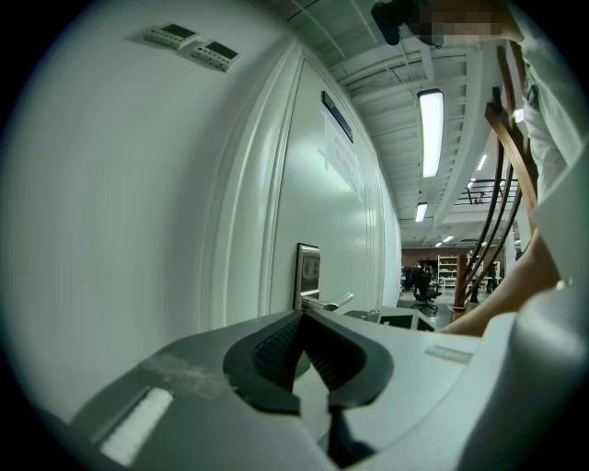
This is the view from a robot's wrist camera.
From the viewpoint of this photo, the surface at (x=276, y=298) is 24.0 cm away.
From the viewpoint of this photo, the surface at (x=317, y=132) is 37.0 cm away.
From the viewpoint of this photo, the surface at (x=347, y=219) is 47.9 cm away.
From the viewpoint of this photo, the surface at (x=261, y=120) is 19.3 cm away.
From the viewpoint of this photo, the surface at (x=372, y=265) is 71.2 cm away.
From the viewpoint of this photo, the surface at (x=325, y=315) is 9.1 cm away.
